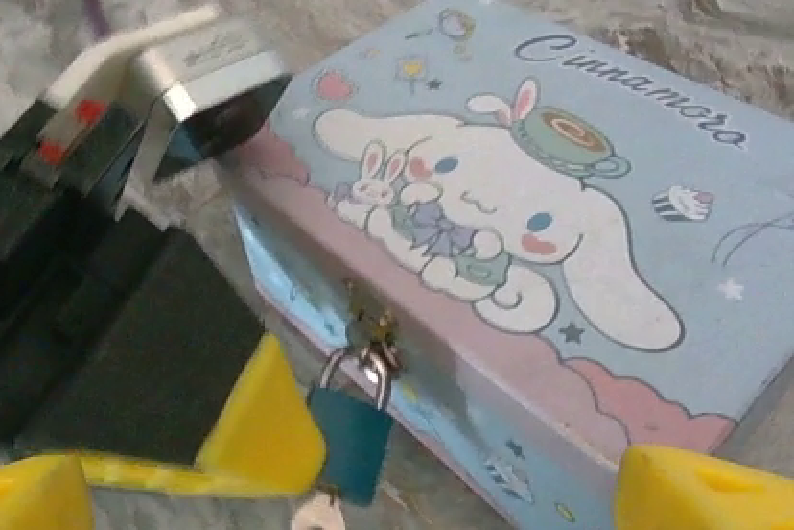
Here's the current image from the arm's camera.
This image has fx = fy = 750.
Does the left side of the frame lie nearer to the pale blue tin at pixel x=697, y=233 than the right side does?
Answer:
no
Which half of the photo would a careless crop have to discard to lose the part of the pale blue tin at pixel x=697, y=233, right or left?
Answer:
right
